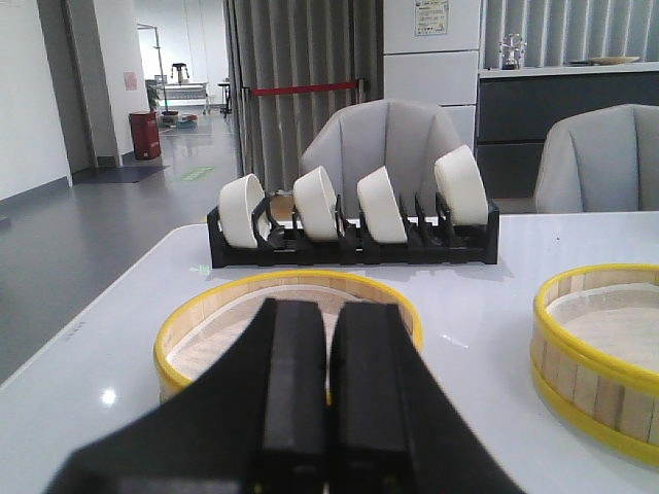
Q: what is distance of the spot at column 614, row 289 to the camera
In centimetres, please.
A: 51.3cm
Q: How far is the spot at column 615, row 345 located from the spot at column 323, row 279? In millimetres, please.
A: 274mm
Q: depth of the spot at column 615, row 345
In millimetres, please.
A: 442mm
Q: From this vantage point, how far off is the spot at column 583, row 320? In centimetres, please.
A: 48.4cm
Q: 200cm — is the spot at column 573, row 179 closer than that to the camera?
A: Yep
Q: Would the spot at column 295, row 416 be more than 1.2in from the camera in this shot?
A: Yep
